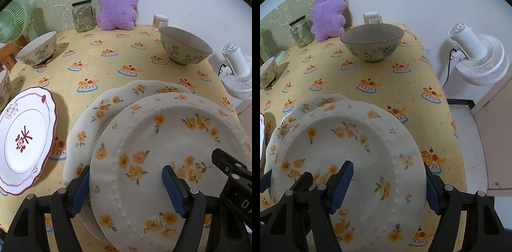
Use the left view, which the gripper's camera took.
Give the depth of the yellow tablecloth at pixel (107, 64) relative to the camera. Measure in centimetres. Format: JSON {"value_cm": 22}
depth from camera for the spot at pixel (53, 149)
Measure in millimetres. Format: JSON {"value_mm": 145}
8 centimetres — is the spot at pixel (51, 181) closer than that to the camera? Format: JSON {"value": false}
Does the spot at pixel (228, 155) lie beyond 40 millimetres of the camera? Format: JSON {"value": true}
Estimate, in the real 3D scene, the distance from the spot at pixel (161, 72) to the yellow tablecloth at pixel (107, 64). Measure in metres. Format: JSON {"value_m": 0.11}
